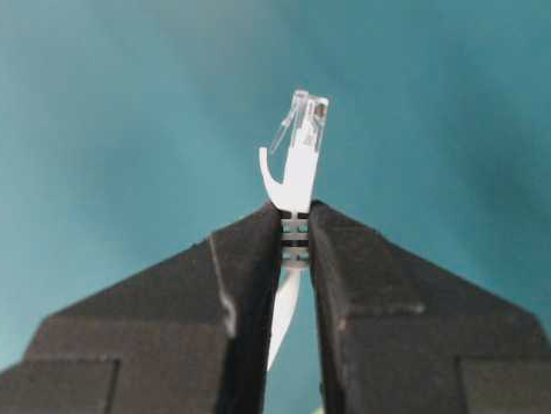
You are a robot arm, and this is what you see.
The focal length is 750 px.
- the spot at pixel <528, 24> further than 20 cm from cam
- Yes
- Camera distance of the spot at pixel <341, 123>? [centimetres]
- 25.1 cm
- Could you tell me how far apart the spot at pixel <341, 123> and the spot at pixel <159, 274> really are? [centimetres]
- 16.0 cm
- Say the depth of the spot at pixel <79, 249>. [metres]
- 0.247 m
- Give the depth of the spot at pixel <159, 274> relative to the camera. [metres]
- 0.100 m
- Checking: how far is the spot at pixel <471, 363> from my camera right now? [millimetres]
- 78 mm
